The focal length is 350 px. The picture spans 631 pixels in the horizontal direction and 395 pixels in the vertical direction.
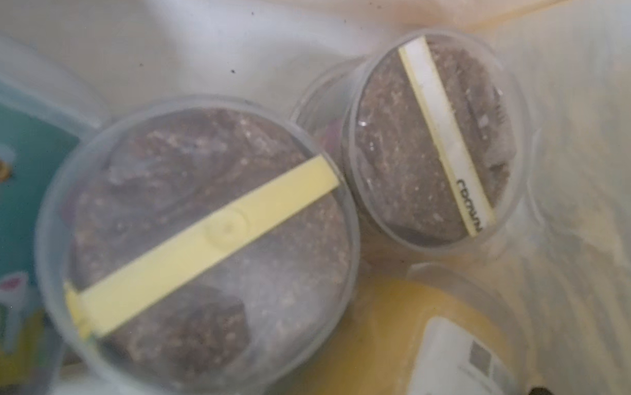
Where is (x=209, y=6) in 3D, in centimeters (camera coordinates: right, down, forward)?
(-3.7, -6.5, 13.8)

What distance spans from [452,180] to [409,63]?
34 mm

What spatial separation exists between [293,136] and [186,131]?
22 millimetres

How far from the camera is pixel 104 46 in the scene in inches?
5.11

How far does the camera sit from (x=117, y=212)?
0.232 feet

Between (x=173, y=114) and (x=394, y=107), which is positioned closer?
(x=173, y=114)

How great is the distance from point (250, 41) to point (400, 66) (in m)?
0.069

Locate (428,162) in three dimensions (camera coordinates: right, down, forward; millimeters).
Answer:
(33, -9, 97)

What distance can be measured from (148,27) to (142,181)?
0.084 m

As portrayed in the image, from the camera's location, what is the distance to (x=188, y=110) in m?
0.077

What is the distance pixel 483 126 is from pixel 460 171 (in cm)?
1.6

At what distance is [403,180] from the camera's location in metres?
0.096

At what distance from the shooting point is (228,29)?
139mm

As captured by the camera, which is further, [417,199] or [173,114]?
[417,199]

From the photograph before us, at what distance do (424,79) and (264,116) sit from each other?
0.156ft

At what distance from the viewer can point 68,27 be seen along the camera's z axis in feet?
0.420

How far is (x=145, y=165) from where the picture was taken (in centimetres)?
7.3

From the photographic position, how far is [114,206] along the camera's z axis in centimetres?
7.1

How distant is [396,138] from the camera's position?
0.096 meters

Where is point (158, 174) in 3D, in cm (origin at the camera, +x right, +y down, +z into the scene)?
(-2.9, -0.4, 7.3)
